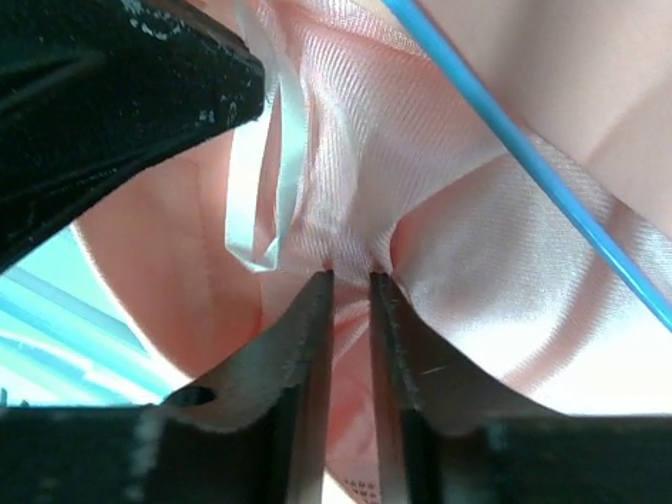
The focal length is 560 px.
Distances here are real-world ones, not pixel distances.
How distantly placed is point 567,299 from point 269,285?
0.073m

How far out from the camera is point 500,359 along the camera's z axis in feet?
0.446

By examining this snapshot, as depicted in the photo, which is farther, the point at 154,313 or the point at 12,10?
the point at 154,313

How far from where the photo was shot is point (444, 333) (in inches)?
5.45

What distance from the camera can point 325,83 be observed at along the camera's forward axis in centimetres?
12.1

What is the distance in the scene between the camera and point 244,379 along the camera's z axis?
80 mm

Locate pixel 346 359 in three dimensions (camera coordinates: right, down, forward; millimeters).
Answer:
(3, 28, 145)

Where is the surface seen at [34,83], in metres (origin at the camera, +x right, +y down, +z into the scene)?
(-0.045, -0.025, 0.085)

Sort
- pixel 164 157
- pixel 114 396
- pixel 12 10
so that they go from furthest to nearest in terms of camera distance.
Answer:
pixel 114 396
pixel 164 157
pixel 12 10

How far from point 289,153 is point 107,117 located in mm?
45

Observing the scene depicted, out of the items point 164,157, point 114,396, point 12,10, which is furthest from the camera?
point 114,396

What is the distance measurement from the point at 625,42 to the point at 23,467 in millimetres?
104

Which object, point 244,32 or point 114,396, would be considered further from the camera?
point 114,396

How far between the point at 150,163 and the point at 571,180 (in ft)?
0.269

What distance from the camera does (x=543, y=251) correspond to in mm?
122

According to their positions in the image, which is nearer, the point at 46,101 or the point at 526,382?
the point at 46,101

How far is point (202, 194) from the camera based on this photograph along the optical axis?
142mm

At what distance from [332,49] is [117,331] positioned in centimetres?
13.7

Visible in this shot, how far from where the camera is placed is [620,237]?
0.112 metres

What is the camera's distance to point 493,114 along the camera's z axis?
10.9 cm

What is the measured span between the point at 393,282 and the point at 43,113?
0.256 feet

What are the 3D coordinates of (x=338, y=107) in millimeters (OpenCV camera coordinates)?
(1, -31, 122)

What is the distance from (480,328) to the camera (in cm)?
13.5
